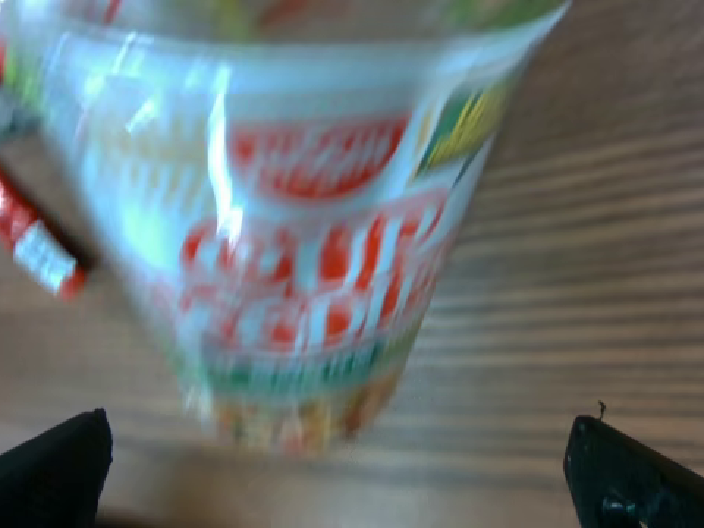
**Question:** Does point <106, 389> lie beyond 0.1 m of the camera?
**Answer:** yes

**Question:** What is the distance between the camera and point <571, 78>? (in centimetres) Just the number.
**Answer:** 11.7

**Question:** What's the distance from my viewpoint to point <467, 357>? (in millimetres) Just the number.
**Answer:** 171

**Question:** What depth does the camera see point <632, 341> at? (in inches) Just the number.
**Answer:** 5.8

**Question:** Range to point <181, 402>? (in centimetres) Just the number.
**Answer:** 25.1

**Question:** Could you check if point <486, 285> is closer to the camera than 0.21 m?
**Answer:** yes

